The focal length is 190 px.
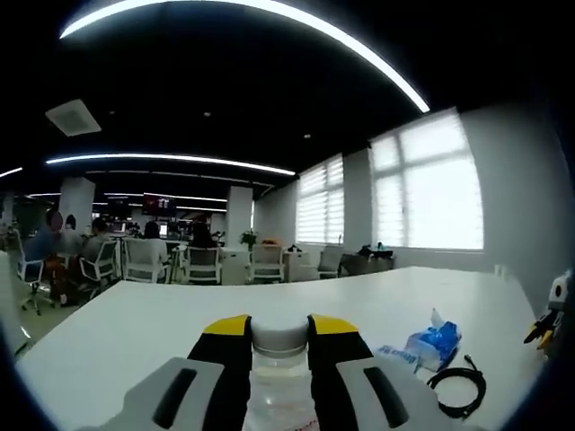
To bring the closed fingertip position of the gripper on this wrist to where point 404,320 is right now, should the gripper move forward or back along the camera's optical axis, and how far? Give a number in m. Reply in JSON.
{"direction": "forward", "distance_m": 0.331}

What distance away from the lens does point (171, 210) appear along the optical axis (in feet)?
10.071

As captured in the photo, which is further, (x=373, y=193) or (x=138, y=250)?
(x=373, y=193)

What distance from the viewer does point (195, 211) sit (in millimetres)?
5039

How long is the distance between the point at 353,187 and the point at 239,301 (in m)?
3.076

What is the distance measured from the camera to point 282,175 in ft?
17.720

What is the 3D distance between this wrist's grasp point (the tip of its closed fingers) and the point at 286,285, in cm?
87.9

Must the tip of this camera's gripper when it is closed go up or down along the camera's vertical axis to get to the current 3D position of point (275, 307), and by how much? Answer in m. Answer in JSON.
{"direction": "down", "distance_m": 0.235}

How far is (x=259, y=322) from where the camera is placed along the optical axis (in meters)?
0.093

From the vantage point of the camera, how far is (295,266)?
3354mm

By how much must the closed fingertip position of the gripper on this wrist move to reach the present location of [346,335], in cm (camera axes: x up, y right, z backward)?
(-0.1, 3.2, 4.8)

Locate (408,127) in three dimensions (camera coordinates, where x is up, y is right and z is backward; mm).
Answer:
(1454, 1822, -2053)

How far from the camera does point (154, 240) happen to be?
6.784ft

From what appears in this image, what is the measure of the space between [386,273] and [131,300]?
154.4 centimetres

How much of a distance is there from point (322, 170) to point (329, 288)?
3739 millimetres

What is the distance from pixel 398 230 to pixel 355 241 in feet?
2.899

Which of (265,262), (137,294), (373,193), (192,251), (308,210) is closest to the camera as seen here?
(137,294)

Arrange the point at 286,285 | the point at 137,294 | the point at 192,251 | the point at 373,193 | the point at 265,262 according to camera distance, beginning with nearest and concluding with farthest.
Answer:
1. the point at 137,294
2. the point at 286,285
3. the point at 192,251
4. the point at 373,193
5. the point at 265,262

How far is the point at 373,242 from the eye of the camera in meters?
2.703

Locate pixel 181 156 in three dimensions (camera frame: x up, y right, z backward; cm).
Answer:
(152.4, -221.4, -347.3)

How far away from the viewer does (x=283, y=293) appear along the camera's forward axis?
82.8 centimetres

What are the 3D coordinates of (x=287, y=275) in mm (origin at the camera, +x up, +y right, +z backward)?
(-839, 58, -3266)

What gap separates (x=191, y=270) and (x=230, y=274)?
2.268 feet

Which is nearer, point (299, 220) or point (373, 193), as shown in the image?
point (373, 193)

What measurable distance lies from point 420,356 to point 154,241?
2.701m

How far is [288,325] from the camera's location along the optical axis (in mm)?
90

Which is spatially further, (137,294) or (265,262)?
(265,262)
